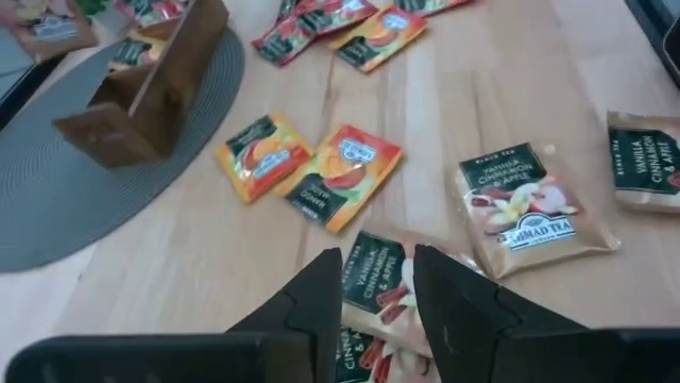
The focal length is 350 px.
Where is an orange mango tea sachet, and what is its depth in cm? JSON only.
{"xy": [332, 185], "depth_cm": 23.6}
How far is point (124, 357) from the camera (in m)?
0.036
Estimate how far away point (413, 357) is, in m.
0.158
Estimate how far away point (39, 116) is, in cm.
45.4
